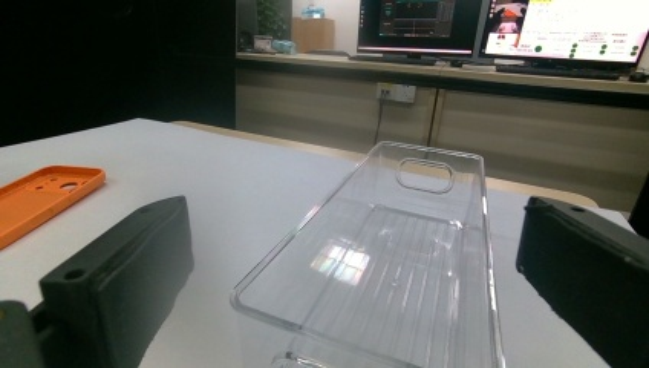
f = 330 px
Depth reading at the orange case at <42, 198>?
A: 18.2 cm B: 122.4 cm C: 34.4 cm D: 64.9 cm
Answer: C: 34.4 cm
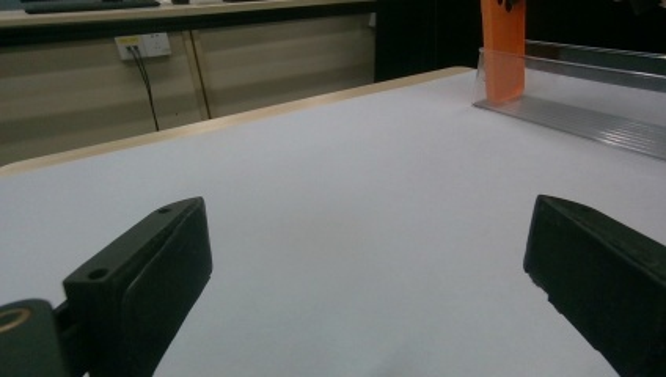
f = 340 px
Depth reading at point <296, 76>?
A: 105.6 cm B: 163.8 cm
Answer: B: 163.8 cm
